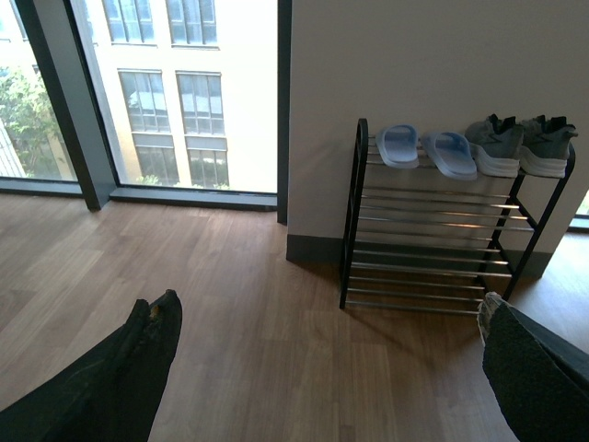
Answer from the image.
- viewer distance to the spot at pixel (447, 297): 105.0 cm
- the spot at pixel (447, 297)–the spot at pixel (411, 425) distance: 38.8 cm
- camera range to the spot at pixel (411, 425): 79.9 cm
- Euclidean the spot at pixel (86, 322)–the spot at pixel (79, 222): 59.1 cm
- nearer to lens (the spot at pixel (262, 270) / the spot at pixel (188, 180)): The spot at pixel (262, 270)
